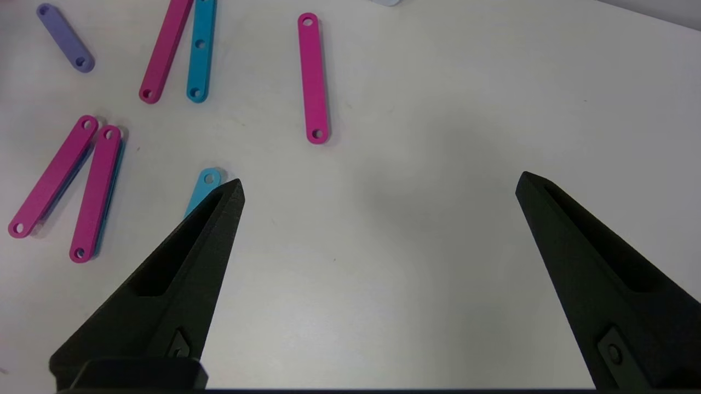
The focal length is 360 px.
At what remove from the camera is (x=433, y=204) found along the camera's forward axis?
32.4cm

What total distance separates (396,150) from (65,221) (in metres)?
0.320

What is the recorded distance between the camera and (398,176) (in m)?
0.330

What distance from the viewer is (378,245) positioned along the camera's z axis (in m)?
0.320

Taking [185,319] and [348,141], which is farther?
[348,141]

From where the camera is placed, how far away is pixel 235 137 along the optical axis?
342mm

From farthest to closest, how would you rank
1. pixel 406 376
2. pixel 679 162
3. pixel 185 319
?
pixel 679 162 > pixel 406 376 > pixel 185 319

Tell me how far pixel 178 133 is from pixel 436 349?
311mm

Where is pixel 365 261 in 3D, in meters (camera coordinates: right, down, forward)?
(0.010, 0.053, 0.319)

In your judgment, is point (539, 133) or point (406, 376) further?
point (539, 133)

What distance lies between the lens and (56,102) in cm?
35.5

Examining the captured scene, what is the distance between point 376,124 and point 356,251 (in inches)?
4.77

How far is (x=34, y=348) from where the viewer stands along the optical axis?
318mm

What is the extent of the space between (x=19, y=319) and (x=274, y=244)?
0.243m

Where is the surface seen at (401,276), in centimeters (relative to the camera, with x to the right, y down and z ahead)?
(4.2, 6.6, 31.5)

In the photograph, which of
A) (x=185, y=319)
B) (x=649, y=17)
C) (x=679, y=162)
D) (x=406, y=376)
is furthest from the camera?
(x=649, y=17)

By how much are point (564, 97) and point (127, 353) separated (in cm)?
38.6

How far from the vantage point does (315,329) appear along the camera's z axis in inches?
12.24

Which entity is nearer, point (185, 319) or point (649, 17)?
point (185, 319)

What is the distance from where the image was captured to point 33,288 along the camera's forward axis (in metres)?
0.327

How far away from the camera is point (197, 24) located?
1.151 feet

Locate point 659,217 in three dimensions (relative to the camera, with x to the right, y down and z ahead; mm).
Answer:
(274, 14, 317)

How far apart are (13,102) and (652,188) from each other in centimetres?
62.0
